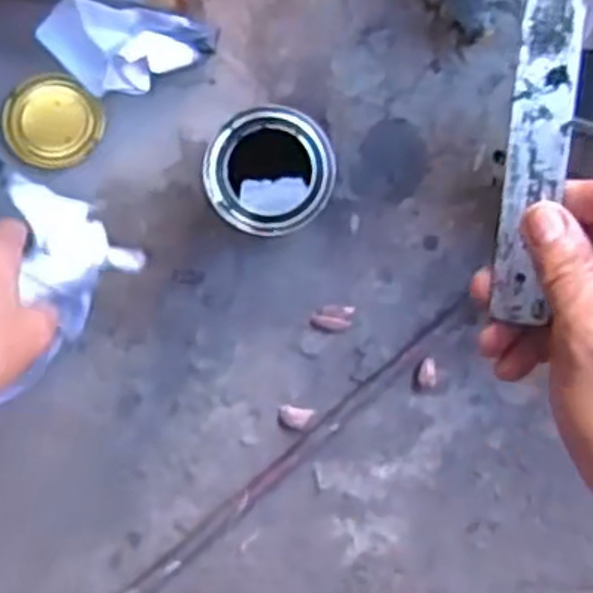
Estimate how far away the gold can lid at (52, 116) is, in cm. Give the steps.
Edge pixels: (0, 123), (106, 123)
Physical span ≈ 7.4 cm
Apparent span = 106 − 0 = 106 px
Focal length ≈ 890 px
Distance = focal length × physical span ÷ apparent span = 890 × 7.4 ÷ 106 = 62.1 cm
